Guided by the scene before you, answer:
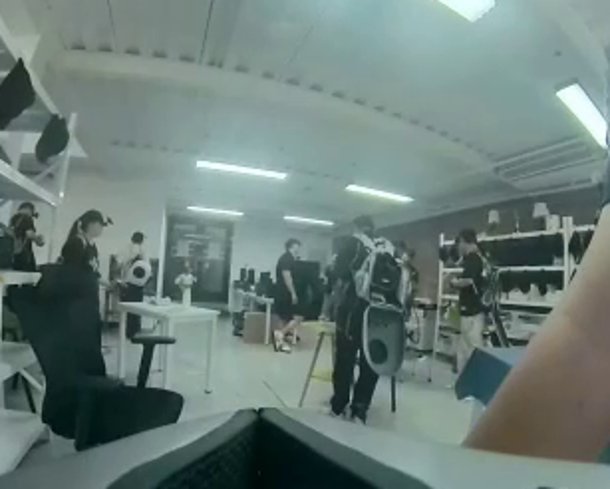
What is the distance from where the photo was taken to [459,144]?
3623 millimetres

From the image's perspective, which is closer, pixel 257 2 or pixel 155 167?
pixel 257 2

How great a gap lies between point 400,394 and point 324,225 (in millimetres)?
3433

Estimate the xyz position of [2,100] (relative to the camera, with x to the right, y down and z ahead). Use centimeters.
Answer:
(-101.5, -53.9, 68.1)

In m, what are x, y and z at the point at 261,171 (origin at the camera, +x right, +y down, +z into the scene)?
(-0.549, -0.947, 3.824)

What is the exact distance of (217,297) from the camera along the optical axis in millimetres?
4972

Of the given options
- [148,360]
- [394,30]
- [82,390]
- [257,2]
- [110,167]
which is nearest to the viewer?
[82,390]

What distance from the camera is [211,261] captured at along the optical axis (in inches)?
193.37

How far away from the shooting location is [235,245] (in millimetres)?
5063

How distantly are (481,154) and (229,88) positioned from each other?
10.820ft

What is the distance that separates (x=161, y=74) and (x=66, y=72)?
839mm

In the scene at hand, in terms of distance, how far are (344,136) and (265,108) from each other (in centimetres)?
106.6

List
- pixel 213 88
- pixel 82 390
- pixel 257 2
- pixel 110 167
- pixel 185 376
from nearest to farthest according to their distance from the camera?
pixel 82 390 < pixel 257 2 < pixel 213 88 < pixel 185 376 < pixel 110 167

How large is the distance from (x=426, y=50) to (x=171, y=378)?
376.5 cm

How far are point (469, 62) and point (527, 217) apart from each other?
254.9cm

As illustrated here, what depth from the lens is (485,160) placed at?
3.876 meters

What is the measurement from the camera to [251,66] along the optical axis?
93.77 inches

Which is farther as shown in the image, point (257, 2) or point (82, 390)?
point (257, 2)

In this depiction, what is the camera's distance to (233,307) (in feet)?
16.734

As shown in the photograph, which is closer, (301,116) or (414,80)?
(414,80)

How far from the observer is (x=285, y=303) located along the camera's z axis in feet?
15.729

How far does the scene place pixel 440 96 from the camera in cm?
271.0

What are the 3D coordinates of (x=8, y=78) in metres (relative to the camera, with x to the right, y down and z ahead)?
(-1.000, -0.622, 0.681)
